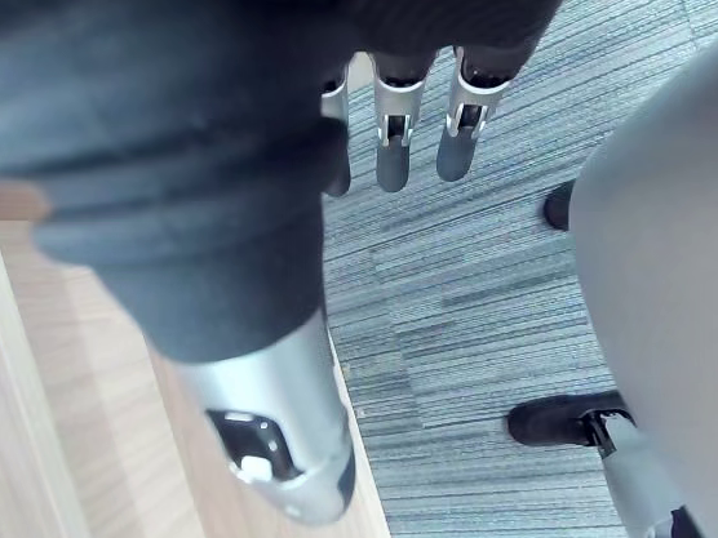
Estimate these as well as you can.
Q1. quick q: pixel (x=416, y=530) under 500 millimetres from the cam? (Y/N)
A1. N.

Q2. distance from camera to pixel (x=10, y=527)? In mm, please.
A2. 281 millimetres.

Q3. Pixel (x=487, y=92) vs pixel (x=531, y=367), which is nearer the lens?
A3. Pixel (x=487, y=92).

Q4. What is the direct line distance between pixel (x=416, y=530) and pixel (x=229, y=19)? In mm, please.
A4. 800 millimetres.

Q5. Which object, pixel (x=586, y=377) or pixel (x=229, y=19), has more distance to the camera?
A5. Pixel (x=586, y=377).

